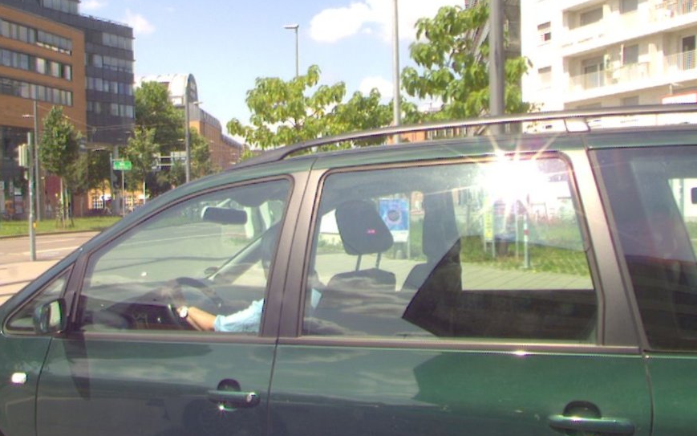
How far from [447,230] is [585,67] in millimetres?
49843

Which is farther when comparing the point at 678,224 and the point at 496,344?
the point at 496,344

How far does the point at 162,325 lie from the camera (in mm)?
3333

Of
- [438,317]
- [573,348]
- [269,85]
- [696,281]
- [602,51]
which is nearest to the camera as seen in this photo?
[696,281]

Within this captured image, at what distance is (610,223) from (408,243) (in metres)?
0.74

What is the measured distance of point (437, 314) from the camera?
3.28 metres

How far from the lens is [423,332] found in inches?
129

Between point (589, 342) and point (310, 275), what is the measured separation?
5.25 feet

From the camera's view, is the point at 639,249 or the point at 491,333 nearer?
the point at 639,249

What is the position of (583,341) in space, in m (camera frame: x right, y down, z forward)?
(1.00, 0.52, 3.55)

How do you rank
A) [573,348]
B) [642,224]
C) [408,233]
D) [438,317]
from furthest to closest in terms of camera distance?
[573,348] > [438,317] > [408,233] > [642,224]

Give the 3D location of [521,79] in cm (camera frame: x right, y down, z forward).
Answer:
(391, -305, 1870)

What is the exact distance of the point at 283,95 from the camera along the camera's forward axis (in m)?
27.2

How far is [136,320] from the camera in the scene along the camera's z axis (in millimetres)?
3041

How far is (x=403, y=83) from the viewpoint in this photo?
64.1 feet

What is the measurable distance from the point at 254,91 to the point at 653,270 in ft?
86.2

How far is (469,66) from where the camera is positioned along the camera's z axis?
1902 cm

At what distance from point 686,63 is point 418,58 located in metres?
28.2

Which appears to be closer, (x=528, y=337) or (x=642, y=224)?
(x=642, y=224)

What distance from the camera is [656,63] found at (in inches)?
1756

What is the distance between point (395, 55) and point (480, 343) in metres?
13.7

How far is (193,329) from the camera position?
343 cm

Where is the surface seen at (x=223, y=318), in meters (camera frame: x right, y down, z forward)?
(-0.50, 0.38, 3.07)
